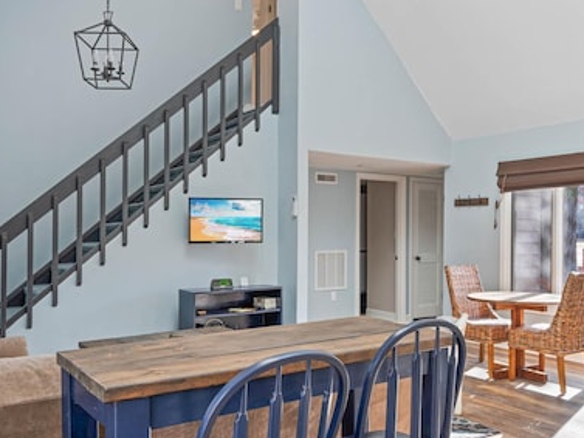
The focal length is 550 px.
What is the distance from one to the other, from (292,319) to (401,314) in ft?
9.20

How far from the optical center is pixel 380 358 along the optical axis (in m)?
1.48

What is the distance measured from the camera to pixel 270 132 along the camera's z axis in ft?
18.4

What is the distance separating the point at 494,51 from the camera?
5.28 meters

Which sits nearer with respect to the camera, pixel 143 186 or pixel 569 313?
pixel 569 313

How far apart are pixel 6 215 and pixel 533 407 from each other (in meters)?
4.71

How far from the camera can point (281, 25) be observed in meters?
5.68

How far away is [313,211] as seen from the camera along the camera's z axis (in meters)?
7.17

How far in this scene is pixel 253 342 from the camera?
5.81ft

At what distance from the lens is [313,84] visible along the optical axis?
5478 mm

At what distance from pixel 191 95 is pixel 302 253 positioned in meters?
1.80

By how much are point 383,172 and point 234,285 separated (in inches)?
119

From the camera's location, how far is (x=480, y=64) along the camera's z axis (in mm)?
5491

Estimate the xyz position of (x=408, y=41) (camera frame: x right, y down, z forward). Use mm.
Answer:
(1237, -1877, 5861)

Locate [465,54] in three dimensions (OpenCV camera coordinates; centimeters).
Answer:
(175, -165, 554)

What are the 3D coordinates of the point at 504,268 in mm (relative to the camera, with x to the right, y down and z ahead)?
(2330, 544, 5894)

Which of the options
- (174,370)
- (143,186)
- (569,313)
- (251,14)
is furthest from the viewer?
(251,14)

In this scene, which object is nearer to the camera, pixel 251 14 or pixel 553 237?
pixel 553 237

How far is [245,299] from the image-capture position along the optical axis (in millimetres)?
5266

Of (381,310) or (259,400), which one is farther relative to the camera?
(381,310)

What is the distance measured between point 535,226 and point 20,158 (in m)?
5.12

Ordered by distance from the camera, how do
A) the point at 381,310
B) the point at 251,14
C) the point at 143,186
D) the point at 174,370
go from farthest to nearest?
the point at 381,310 > the point at 251,14 > the point at 143,186 > the point at 174,370

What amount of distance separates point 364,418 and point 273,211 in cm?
419
